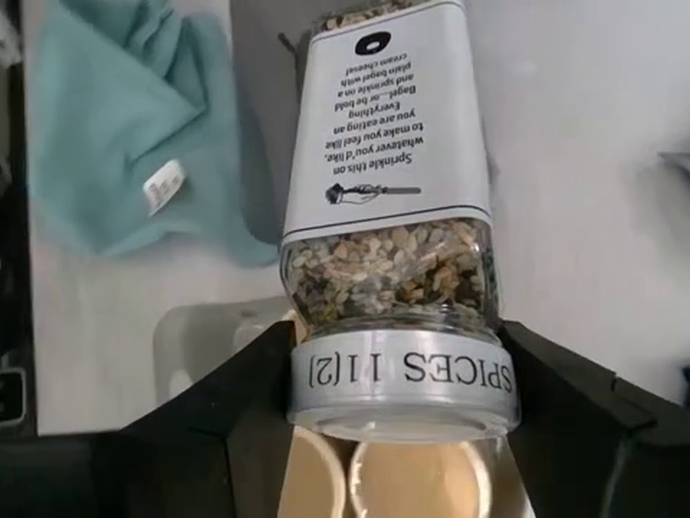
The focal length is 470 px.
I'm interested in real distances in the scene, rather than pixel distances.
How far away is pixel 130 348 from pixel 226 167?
0.165 metres

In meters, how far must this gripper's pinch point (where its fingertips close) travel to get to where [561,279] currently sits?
0.218

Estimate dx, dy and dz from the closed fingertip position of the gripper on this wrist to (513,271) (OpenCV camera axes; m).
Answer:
(0.096, -0.011, 0.189)

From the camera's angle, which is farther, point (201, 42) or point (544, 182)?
point (201, 42)

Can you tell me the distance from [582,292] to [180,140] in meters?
0.315

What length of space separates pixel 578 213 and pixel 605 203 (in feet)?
0.055

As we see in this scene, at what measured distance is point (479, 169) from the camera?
9.3 centimetres

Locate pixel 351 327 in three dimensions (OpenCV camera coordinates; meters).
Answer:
(0.001, 0.012, 0.081)

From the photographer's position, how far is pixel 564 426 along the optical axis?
0.237 ft

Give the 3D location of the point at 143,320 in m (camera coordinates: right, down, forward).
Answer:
(-0.162, 0.049, 0.377)

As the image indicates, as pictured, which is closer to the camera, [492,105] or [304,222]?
[304,222]

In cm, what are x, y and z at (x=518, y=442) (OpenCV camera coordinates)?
(3.3, 3.5, 8.8)

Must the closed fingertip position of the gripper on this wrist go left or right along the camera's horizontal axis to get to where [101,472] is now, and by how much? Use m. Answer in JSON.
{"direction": "left", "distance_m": 0.031}

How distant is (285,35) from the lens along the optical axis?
0.368 metres

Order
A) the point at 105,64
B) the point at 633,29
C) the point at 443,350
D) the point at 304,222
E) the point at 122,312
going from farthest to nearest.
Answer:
the point at 122,312 → the point at 105,64 → the point at 633,29 → the point at 304,222 → the point at 443,350

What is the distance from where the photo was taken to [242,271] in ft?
1.167

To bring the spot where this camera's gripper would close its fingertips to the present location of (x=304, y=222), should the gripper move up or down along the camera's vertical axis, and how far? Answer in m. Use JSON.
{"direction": "up", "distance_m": 0.026}

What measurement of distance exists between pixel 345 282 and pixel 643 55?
1.016 ft

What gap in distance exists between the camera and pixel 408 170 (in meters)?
0.093

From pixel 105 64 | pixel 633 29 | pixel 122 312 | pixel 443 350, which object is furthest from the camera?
pixel 122 312

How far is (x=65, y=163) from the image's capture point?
35.7cm

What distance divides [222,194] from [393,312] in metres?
0.291

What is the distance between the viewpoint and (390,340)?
0.248 feet

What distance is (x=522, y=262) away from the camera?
0.297 m

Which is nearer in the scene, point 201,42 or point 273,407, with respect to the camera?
point 273,407

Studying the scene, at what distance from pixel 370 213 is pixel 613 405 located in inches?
2.02

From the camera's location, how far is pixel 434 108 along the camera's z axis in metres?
0.099
